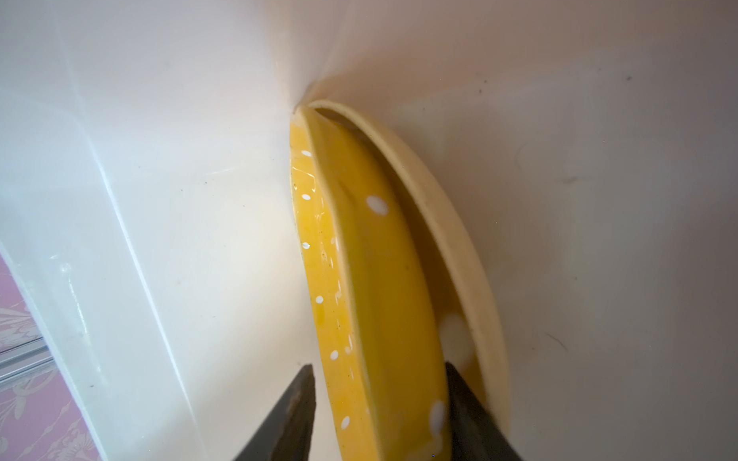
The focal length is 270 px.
Let me know the depth of the spot at pixel (x=625, y=82). Use a full sentence.
Answer: Measured from the camera, the spot at pixel (x=625, y=82) is 7.8 cm away.
what depth is the spot at pixel (x=182, y=195) at
Use a full sentence.
Answer: The spot at pixel (x=182, y=195) appears at a camera distance of 17.9 cm.
distance from camera to the spot at pixel (x=103, y=290)? Use a full sentence.
Answer: In this image, the depth of the spot at pixel (x=103, y=290) is roughly 17.1 cm.
What distance is the spot at pixel (x=692, y=186) from the camera at? Use a full sentence.
Answer: The estimated depth of the spot at pixel (x=692, y=186) from the camera is 7.4 cm.
Say the depth of the spot at pixel (x=196, y=343). Use a full sentence.
Answer: The distance from the camera to the spot at pixel (x=196, y=343) is 20.2 cm.
How much distance separates the camera from the spot at pixel (x=500, y=409)? Use a full sentence.
Answer: Looking through the camera, the spot at pixel (x=500, y=409) is about 7.5 cm away.
